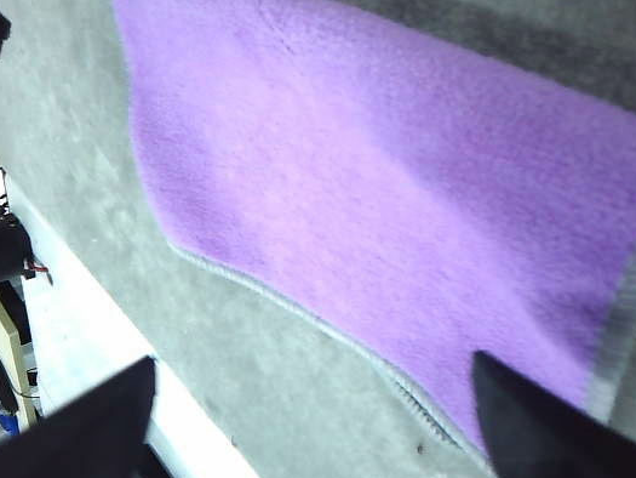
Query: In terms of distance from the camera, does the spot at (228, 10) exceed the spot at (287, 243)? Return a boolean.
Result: False
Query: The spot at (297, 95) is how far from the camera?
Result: 17.8 cm
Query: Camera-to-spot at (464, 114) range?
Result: 13.2 cm
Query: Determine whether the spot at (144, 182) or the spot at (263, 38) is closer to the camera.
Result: The spot at (263, 38)
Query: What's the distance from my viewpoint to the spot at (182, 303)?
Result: 33.2 cm
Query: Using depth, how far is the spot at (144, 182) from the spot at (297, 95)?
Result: 10.6 cm
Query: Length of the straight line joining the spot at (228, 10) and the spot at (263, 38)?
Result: 1.7 cm
